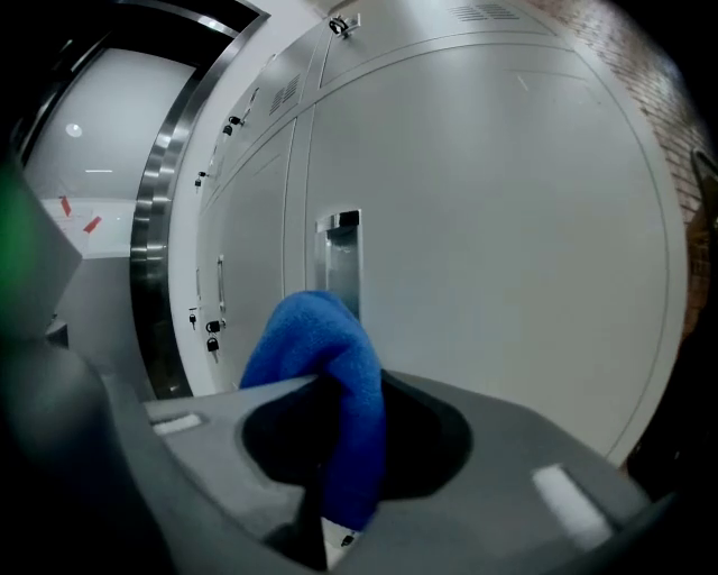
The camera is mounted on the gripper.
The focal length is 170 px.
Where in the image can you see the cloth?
column 320, row 337
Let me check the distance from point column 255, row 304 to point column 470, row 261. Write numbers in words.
twenty-two centimetres
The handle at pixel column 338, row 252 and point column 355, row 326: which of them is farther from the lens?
the handle at pixel column 338, row 252
